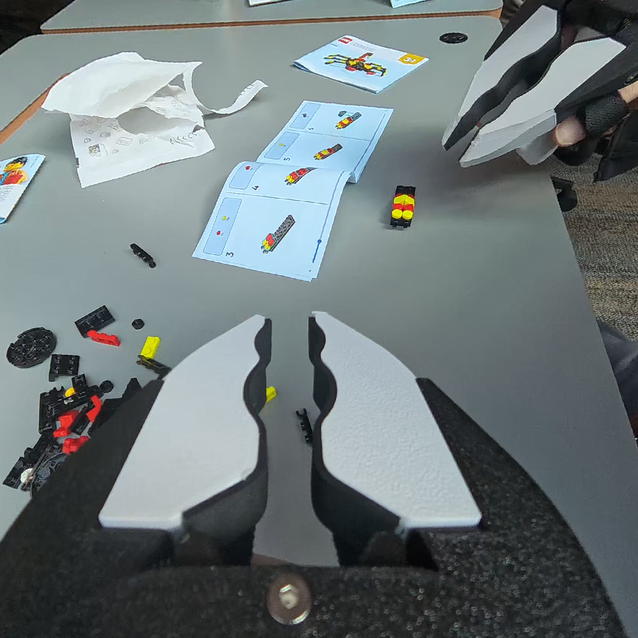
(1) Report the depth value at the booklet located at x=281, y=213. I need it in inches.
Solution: About 11.9 in from the camera.
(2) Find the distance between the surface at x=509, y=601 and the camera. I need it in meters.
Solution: Maybe 0.052 m.
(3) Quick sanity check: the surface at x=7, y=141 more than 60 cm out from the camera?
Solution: nope
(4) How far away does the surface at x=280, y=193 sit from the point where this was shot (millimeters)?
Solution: Around 311 mm.
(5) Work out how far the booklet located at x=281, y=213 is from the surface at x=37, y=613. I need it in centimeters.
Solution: roughly 28.7 cm
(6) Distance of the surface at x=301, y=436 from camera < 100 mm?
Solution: nope
